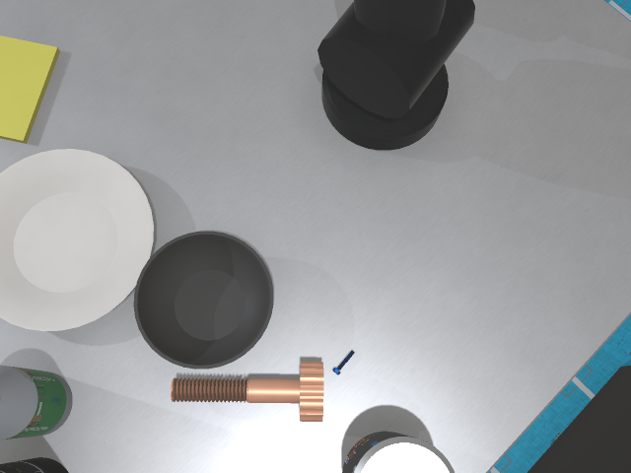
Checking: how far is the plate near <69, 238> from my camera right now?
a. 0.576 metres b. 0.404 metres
a
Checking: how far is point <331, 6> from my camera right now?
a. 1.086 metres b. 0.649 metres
b
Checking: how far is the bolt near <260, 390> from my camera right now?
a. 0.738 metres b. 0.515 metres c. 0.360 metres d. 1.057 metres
b
